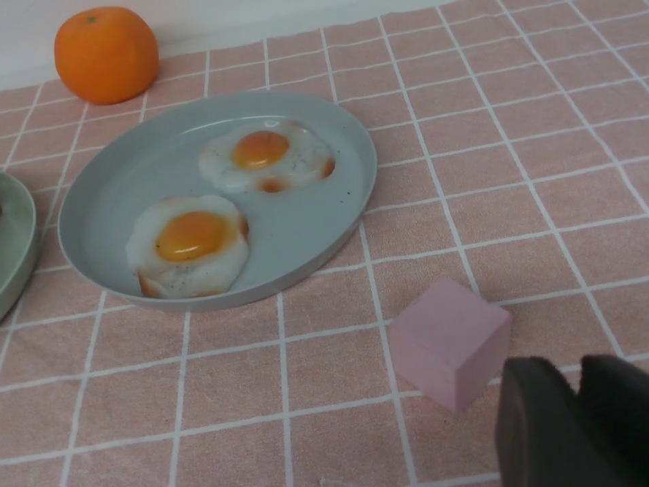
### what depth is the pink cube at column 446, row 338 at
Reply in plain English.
By my estimate, the pink cube at column 446, row 338 is 9.1 inches from the camera.

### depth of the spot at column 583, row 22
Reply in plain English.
Looking through the camera, the spot at column 583, row 22 is about 17.8 inches away.

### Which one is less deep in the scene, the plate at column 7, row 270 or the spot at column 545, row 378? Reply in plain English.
Between the spot at column 545, row 378 and the plate at column 7, row 270, the nearer to the camera turns out to be the spot at column 545, row 378.

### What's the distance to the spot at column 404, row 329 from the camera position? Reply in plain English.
From where the picture was taken, the spot at column 404, row 329 is about 9.4 inches away.

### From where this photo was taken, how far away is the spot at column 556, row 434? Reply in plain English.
From the viewpoint of this photo, the spot at column 556, row 434 is 3.2 inches away.

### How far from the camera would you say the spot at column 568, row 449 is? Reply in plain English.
The camera is separated from the spot at column 568, row 449 by 3.1 inches.

